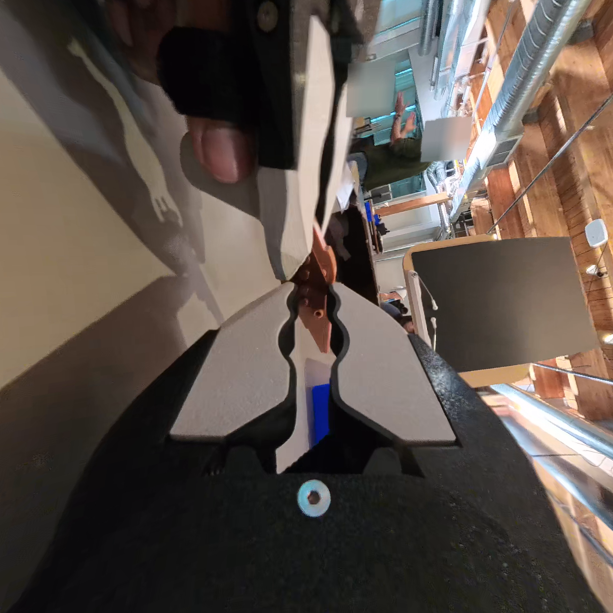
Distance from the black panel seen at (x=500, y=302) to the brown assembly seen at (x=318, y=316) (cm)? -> 65
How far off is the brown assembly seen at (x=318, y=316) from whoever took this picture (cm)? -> 15
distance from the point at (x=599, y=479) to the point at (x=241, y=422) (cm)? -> 482
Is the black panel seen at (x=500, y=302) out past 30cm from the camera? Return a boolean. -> True
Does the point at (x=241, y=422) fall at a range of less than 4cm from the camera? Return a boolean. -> False
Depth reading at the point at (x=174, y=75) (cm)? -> 9
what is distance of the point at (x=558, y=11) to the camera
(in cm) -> 222
